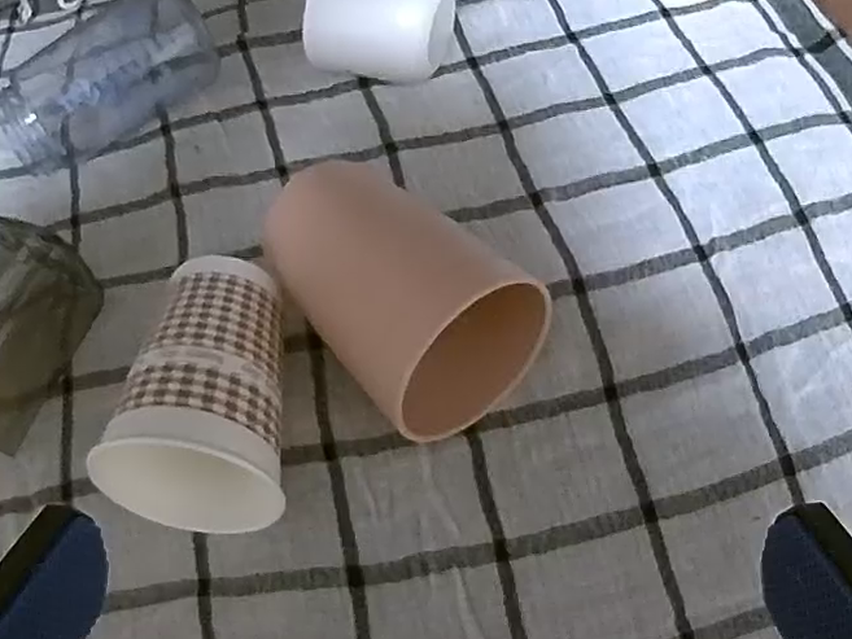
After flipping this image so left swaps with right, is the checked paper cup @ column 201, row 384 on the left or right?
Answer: right
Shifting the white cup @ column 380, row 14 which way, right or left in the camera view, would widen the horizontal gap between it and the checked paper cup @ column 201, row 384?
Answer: right
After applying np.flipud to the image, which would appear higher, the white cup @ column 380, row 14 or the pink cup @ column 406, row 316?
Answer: the pink cup
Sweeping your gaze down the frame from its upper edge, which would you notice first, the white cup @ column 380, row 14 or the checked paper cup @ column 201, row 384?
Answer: the white cup
